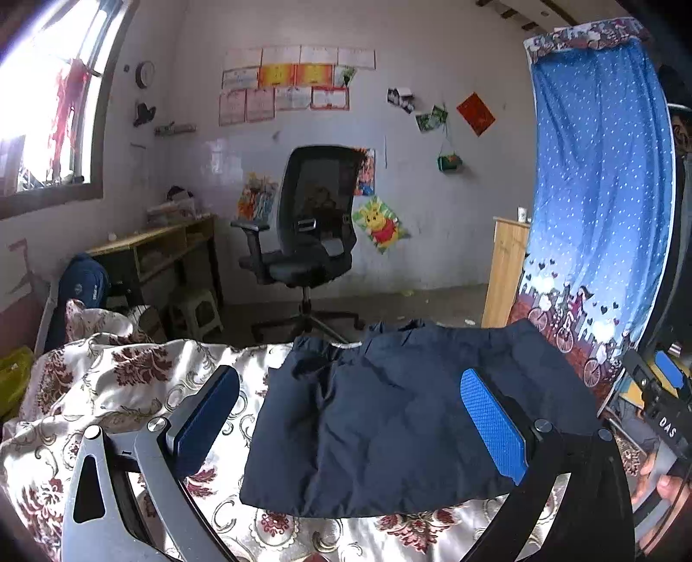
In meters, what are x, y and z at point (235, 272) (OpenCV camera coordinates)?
(-0.816, -0.136, 1.816)

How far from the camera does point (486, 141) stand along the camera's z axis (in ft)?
5.876

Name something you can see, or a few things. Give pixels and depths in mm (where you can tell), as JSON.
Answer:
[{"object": "wooden desk", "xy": [156, 247], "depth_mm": 896}, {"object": "stool", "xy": [197, 311], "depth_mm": 1387}, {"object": "floral bedspread", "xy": [108, 389]}, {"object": "blue curtain", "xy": [601, 195]}, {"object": "black office chair", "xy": [307, 234], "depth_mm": 1029}, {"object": "wooden cabinet", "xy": [506, 268], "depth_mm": 1245}]

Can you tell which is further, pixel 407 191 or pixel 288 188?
pixel 407 191

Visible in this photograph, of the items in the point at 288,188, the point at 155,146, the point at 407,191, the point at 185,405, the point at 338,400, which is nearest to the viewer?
the point at 185,405

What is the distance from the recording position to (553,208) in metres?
0.752

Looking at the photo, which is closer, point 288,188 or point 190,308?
point 288,188

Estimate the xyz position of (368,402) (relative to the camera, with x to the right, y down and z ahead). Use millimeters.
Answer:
(26, 137, 306)

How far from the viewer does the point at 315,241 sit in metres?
1.058

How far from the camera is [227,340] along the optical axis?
4.751ft

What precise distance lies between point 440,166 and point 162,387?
211.4 cm

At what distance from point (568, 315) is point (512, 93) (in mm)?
2349

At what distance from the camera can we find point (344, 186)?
43.05 inches

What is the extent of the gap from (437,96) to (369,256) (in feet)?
4.744

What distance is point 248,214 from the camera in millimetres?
1696

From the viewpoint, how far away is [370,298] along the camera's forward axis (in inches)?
79.37

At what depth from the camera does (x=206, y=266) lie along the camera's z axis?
68.08 inches

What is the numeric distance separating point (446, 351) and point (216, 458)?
391 mm
